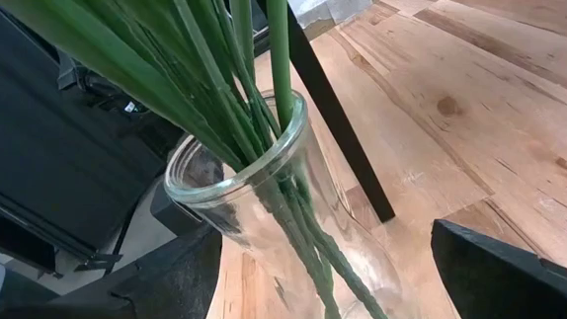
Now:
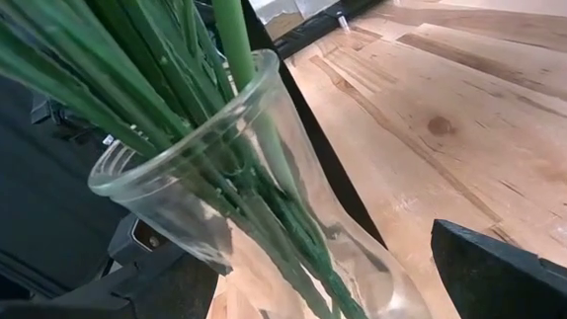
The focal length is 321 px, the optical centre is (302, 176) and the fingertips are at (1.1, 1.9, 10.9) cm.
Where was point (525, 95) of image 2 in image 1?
[530, 80]
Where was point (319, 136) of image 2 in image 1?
[337, 110]
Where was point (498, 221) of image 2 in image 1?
[491, 194]
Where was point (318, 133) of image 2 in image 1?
[336, 106]
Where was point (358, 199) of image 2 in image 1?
[372, 173]
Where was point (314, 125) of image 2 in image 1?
[332, 99]
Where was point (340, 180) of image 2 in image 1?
[358, 156]
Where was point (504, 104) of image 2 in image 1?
[509, 88]
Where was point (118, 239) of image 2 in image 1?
[158, 201]
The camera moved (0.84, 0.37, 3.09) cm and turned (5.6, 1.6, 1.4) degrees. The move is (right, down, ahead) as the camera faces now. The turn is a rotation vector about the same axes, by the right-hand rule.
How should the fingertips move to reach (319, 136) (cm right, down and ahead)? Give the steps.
Same point in image 1: (337, 110)
Lens distortion: small
With the camera's turn undone = (337, 110) rotated by (-5.6, -1.6, -1.4) degrees = (326, 142)
Disparity in x = 326 - 319 = 7 px, too small to triangulate
Depth ≈ 14.6 cm
Right of the camera = (x - centre x) * depth / focal length = (319 - 302) * 14.6 / 321 = 0.8 cm
Down from the camera = (y - centre y) * depth / focal length = (136 - 176) * 14.6 / 321 = -1.8 cm
From the fingertips = (right, down, depth) - fingertips = (0.8, -1.8, 14.6) - (1.1, 1.9, 10.9) = (-0.3, -3.7, 3.7) cm
If I closed now, would that point be between the fingertips? no
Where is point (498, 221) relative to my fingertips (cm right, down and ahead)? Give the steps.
Same point in image 1: (491, 194)
Lens distortion: small
With the camera's turn undone = (491, 194) rotated by (-5.6, -1.6, -1.4) degrees = (482, 221)
Disparity in x = 482 - 498 = -16 px
Pixels from centre = 482 - 302 = 180 px
Depth = (focal length * move right - pixels from centre * move ahead) / disparity = (321 * 0.84 - 180 * 3.09) / (-16) = (269.64 - 556.2) / (-16) = -286.56 / (-16) = 17.9 cm
Right of the camera ≈ 11.1 cm
Down from the camera ≈ 2.6 cm
From the fingertips = (right, down, depth) - fingertips = (11.1, 2.6, 17.9) - (1.1, 1.9, 10.9) = (10.0, 0.7, 7.0) cm
If I closed now, would that point be between the fingertips? no
